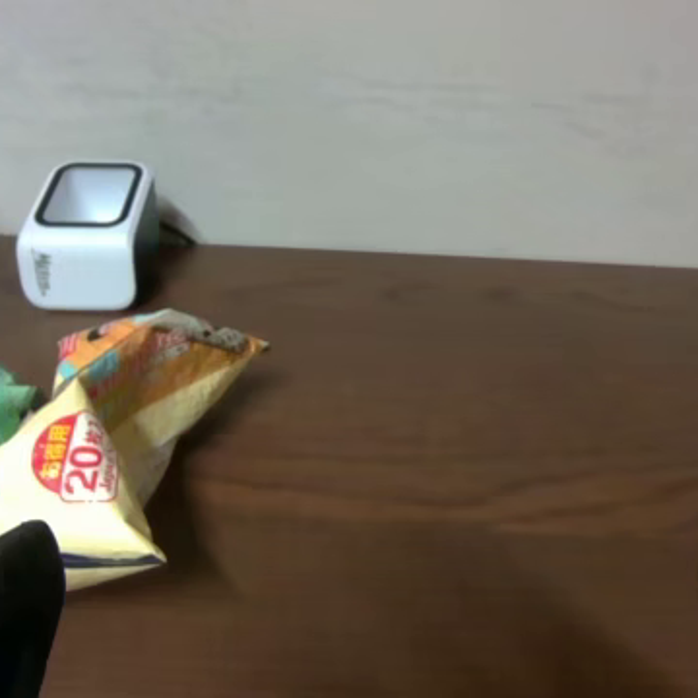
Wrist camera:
<question>If we only count the gripper's forward direction, how far is the snack bag near (47, 477) from the fingertips?
A) 11.5 cm B) 6.5 cm</question>
<answer>A) 11.5 cm</answer>
<question>Need to know: does aligning with the snack bag near (47, 477) require a leftward move of the jaws?
A) No B) Yes</question>
<answer>B) Yes</answer>
